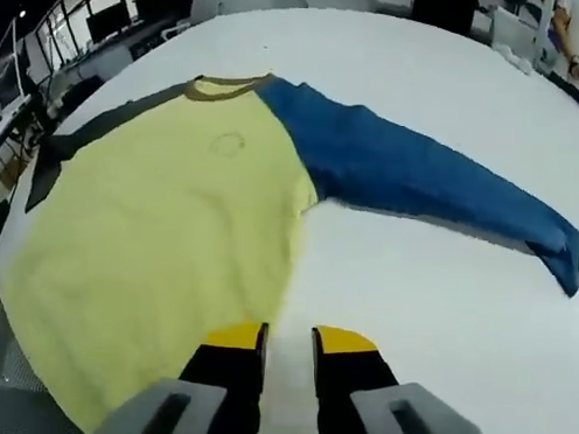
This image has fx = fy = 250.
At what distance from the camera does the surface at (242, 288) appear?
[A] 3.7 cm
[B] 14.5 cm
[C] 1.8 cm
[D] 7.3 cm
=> [B] 14.5 cm
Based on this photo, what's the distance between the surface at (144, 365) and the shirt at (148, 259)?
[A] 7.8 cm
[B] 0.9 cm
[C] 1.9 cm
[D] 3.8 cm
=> [A] 7.8 cm
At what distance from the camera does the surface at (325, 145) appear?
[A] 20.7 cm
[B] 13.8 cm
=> [A] 20.7 cm
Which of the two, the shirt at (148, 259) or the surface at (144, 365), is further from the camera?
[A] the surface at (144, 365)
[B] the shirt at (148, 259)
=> [B] the shirt at (148, 259)
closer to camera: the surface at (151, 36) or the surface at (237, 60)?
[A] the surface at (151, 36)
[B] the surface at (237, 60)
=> [B] the surface at (237, 60)
